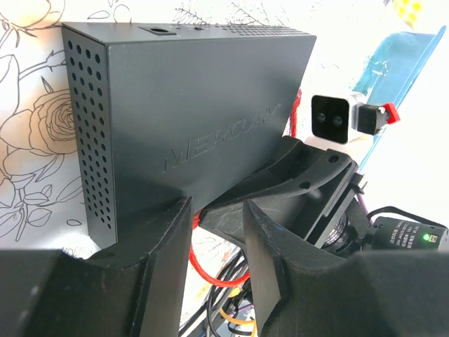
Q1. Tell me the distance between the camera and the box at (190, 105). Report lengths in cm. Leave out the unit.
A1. 11.2

